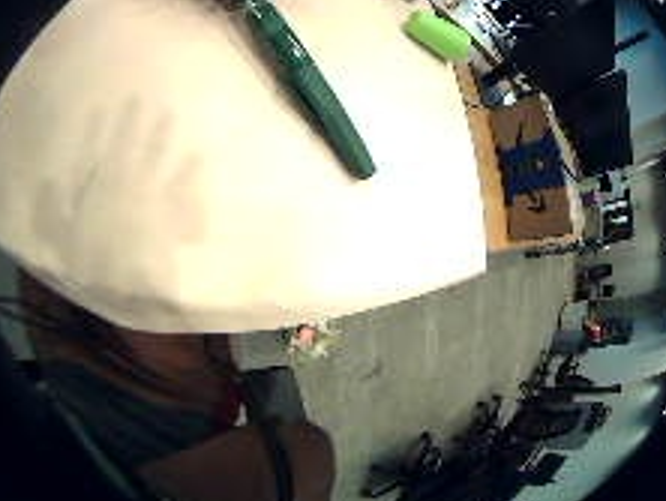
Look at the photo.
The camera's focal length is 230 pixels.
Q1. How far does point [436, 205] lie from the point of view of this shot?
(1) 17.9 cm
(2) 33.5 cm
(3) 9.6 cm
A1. 2

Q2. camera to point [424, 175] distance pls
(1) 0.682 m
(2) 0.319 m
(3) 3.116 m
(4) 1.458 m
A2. 2

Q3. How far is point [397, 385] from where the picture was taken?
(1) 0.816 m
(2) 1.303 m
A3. 2

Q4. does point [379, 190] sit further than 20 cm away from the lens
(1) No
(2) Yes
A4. 2

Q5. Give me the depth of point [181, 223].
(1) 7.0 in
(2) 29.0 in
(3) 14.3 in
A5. 1

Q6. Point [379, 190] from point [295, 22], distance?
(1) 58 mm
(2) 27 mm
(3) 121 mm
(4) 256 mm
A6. 4

